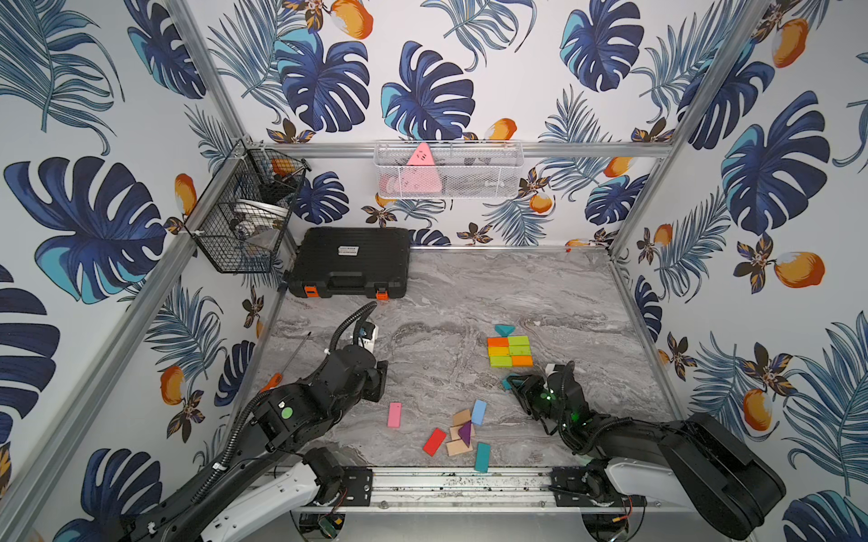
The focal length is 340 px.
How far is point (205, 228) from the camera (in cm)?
74.3
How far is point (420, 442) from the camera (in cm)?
82.9
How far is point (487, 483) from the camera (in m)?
0.772
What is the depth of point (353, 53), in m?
0.781
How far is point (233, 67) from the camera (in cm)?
80.2
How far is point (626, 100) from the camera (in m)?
0.868
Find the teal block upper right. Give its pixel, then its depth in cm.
(503, 330), 99.7 cm
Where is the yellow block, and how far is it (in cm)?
(493, 351), 97.2 cm
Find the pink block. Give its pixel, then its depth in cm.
(394, 417), 85.7 cm
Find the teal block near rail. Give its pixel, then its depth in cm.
(482, 459), 80.1 cm
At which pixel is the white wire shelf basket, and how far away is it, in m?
(410, 169), 0.932 m
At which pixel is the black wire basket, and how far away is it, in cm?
(238, 223), 85.2 cm
